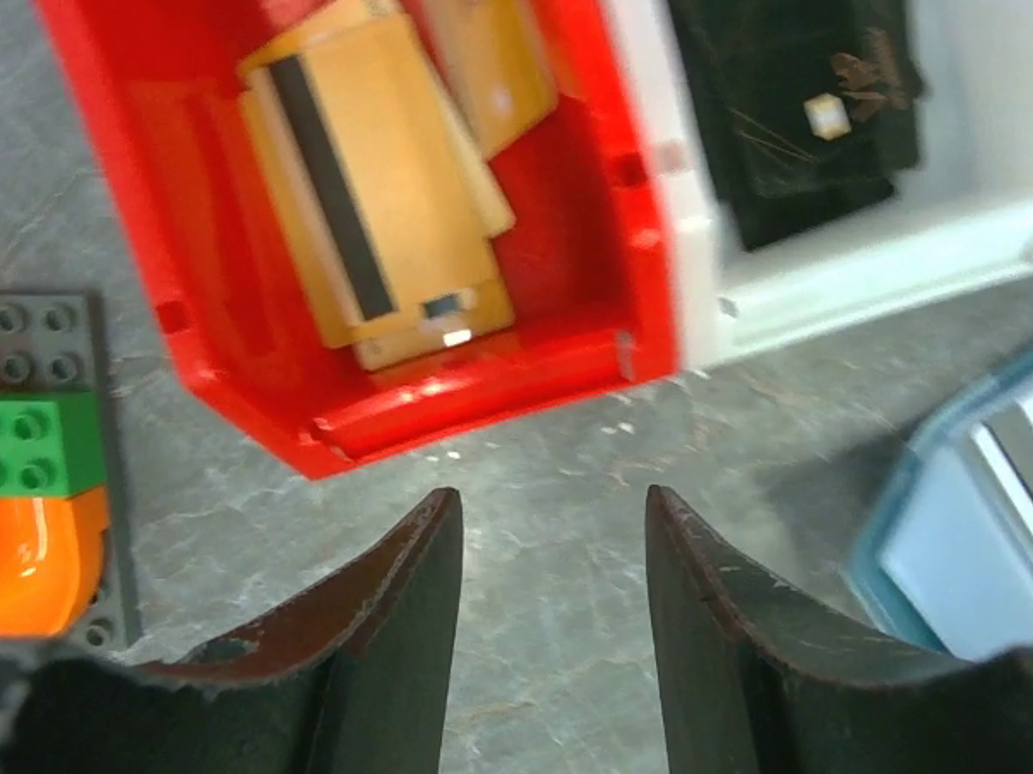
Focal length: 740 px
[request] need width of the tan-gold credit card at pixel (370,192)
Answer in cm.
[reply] The tan-gold credit card at pixel (370,192): about 6.0 centimeters.
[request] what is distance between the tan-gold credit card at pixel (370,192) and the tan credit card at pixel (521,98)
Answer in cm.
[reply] About 5.6 centimeters.
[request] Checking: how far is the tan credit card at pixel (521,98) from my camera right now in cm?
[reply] About 22.5 centimeters from the camera.
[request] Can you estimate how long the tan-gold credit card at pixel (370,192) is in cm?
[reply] close to 9.2 centimeters
